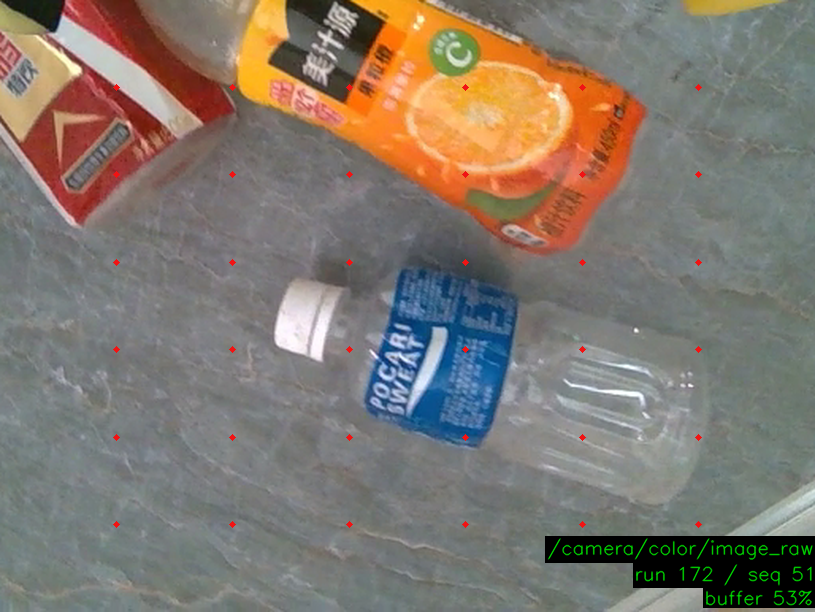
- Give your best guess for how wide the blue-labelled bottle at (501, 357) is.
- 0.06 metres
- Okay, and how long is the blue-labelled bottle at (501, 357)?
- 0.16 metres
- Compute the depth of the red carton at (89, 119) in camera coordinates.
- 0.21 metres
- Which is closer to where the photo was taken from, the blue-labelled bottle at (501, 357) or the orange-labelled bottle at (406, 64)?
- the orange-labelled bottle
